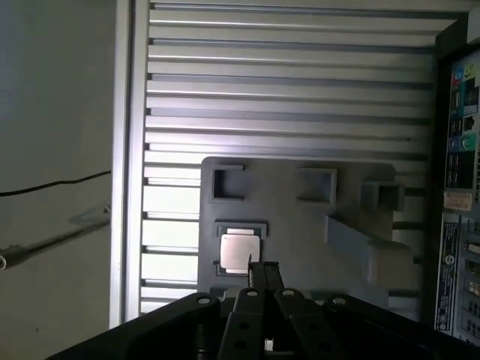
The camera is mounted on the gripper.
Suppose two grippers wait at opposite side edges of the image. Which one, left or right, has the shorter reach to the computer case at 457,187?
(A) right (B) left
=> (A)
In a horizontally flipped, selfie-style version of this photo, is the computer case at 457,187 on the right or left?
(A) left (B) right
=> (A)
